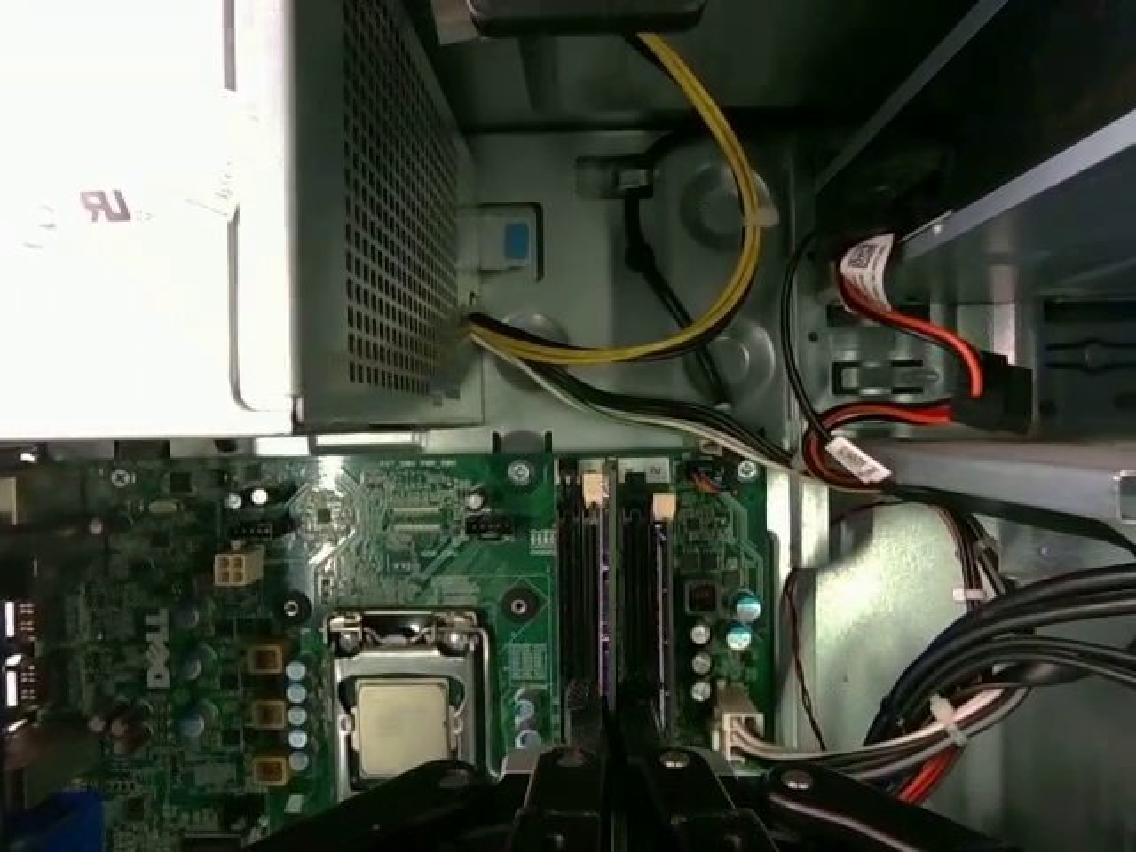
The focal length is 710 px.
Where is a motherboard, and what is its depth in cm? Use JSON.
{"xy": [270, 634], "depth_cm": 23.0}
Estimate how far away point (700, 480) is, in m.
0.224
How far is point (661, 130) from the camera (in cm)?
23.4
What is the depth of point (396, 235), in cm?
13.5
